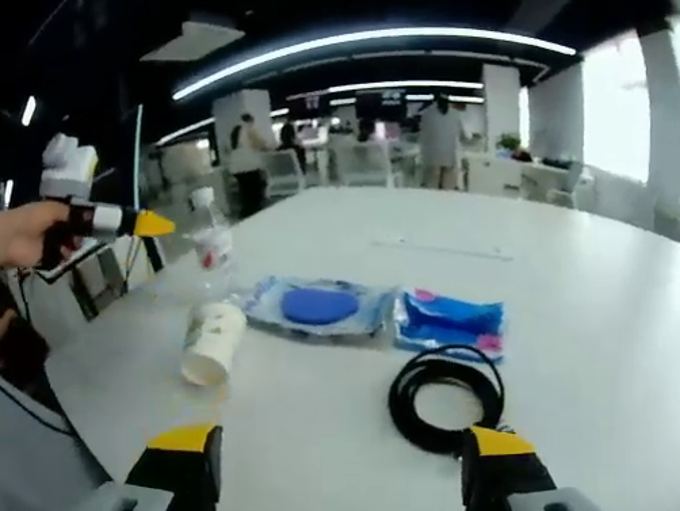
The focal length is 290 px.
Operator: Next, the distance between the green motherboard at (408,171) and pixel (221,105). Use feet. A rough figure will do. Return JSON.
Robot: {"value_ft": null}
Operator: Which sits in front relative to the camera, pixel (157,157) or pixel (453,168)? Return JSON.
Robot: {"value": "pixel (453,168)"}
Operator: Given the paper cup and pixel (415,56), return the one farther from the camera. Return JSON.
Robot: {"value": "pixel (415,56)"}
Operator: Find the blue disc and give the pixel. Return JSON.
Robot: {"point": [317, 308]}
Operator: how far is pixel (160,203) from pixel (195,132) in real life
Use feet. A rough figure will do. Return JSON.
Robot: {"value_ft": 5}
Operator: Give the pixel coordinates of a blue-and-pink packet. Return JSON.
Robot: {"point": [451, 323]}
